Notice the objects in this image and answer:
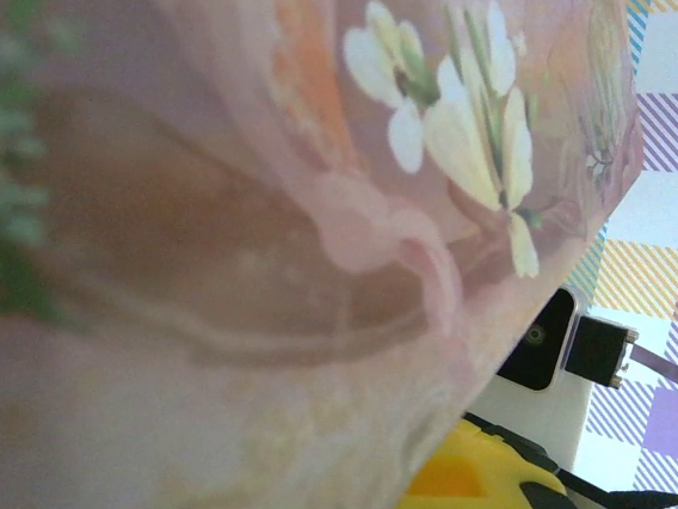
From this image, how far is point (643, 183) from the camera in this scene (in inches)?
21.89

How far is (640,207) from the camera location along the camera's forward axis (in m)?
0.561

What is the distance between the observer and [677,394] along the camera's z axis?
57.0cm

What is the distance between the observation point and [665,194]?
547 mm

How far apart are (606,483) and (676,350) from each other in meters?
0.206

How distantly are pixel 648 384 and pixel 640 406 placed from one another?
33mm

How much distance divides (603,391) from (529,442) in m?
0.526

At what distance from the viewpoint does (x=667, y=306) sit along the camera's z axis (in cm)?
56.3

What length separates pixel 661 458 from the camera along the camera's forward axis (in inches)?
23.13

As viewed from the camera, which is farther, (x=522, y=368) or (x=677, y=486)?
(x=677, y=486)

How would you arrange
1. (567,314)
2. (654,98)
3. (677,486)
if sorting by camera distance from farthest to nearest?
(677,486) > (654,98) > (567,314)

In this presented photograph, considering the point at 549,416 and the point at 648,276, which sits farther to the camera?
the point at 648,276

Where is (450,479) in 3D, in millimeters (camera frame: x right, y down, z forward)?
(16, 32, 67)

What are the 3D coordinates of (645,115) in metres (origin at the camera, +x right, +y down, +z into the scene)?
(0.362, -0.164, 0.545)

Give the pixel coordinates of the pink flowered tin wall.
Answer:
(266, 240)

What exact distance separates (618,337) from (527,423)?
0.156ft

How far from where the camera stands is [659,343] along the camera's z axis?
57.3 centimetres

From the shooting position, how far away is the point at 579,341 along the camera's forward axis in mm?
177
